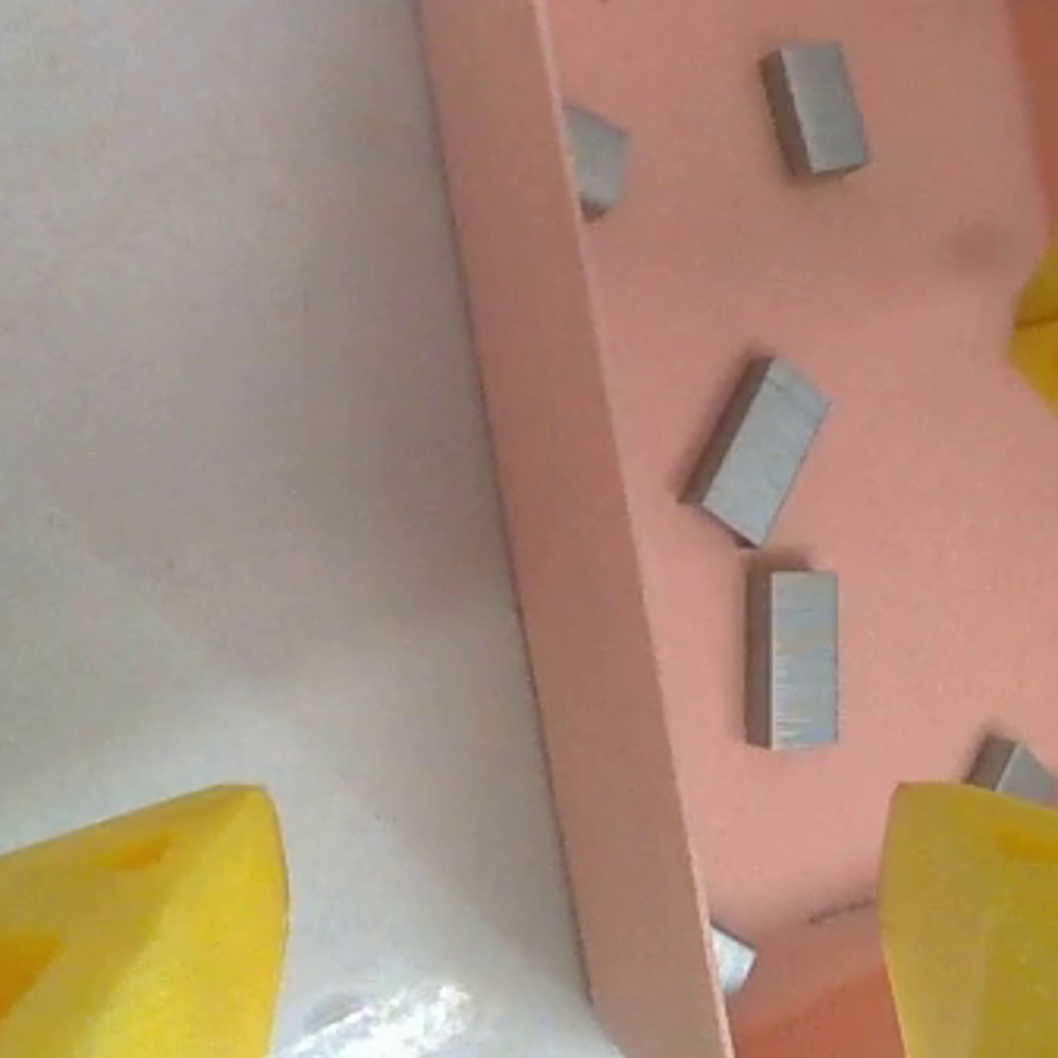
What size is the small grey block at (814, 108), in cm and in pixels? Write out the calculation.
Real span ≈ 2.1 cm
Edge pixels: (796, 45), (833, 175)
Span in pixels = √((833 − 796)² + (175 − 45)²) = 135 px
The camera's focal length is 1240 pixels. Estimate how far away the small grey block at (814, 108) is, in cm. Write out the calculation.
Depth = focal length × real span / span in pixels = 1240 × 2.1 / 135 = 19.3 cm
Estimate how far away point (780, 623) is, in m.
0.179
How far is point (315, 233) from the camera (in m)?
0.158
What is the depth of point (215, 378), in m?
0.150
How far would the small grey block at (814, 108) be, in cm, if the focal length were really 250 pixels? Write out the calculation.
Depth = focal length × real span / span in pixels = 250 × 2.1 / 135 = 3.9 cm
